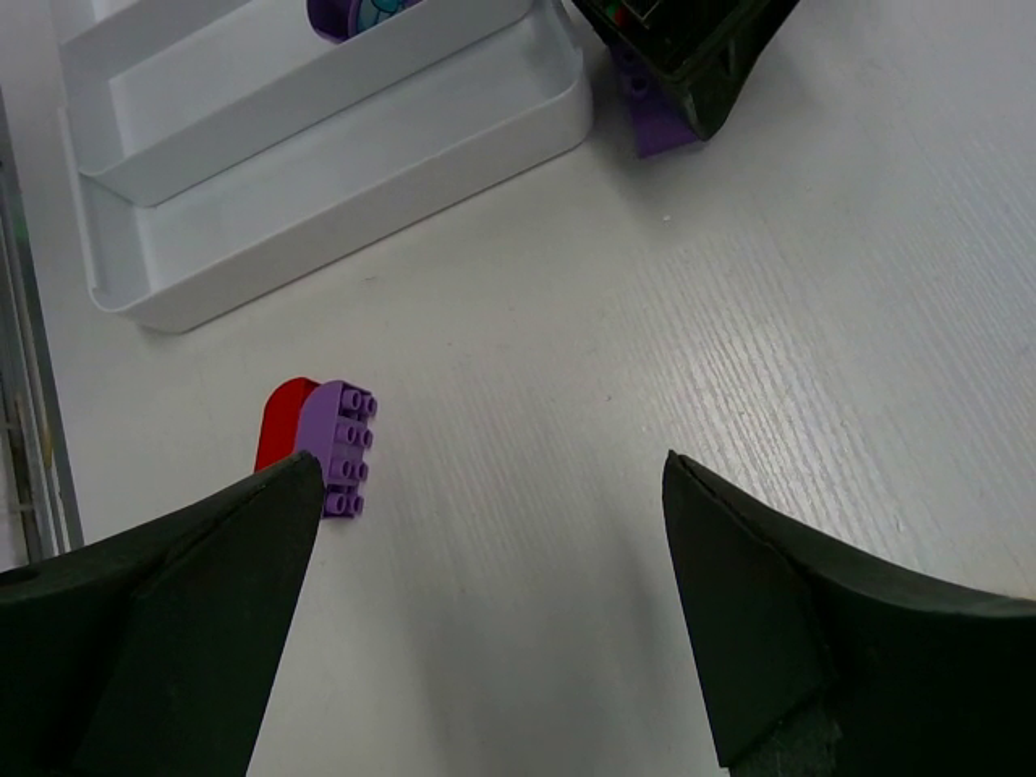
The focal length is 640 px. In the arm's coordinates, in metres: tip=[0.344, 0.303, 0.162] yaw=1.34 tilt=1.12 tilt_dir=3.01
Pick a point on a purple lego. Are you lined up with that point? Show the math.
Purple lego: pixel (335, 416)
Spot straight below the gripper: (571, 504)
Offset right in the picture ≈ -0.102 m
Offset up in the picture ≈ 0.038 m
Picture right, in the arm's axes = (cos(yaw), sin(yaw)) = (cos(1.34), sin(1.34)) = (0.229, 0.973)
Picture up, in the arm's axes = (-sin(yaw), cos(yaw)) = (-0.973, 0.229)
Move = offset right × picture right + offset up × picture up = -0.102 × (0.229, 0.973) + 0.038 × (-0.973, 0.229) = (-0.060, -0.091) m
Goal = tip + move = (0.344, 0.303) + (-0.060, -0.091) = (0.284, 0.212) m
Length of the move = √((-0.060)² + (-0.091)²) = 0.109 m
Lined up (within 0.02 m)? 0.109 ≥ 0.02, so no
